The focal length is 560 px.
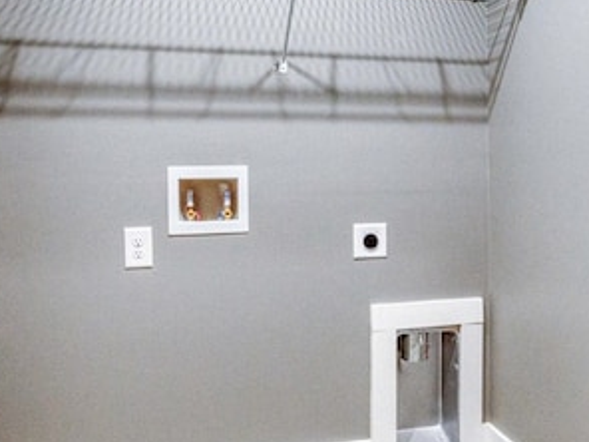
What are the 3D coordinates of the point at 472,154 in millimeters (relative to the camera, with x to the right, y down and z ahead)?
(710, -264, 2121)

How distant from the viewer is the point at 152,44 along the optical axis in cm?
194

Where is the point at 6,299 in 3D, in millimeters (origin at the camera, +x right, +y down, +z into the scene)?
(-880, 237, 1959)

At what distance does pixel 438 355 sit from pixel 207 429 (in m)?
0.92

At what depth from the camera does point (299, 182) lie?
6.70 ft

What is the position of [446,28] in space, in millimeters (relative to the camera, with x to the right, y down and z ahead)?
(594, -746, 2059)

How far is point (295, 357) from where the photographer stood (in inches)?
82.2

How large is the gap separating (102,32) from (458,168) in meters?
1.34

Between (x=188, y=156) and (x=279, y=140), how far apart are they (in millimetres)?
315

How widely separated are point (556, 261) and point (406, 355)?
73 cm

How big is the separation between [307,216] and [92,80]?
0.84m

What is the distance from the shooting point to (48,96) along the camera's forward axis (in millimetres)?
1925

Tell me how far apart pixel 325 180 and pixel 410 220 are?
0.36m

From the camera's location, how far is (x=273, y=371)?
82.1 inches

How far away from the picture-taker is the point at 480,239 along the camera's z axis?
2.15 meters

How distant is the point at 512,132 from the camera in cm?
193

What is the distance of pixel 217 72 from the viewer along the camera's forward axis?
1.97 meters

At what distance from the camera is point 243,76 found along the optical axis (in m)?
1.98
